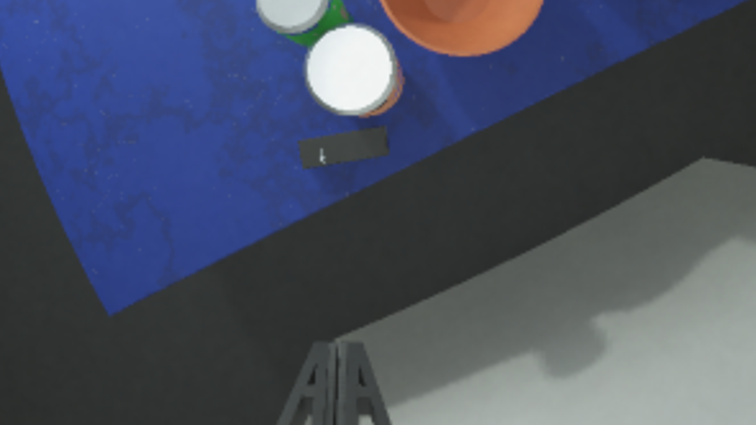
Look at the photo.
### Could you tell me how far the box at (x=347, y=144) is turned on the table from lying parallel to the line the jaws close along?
10°.

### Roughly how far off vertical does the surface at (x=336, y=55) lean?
90°.

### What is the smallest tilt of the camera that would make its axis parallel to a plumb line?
12°.

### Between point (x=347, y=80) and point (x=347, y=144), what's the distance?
4 inches.

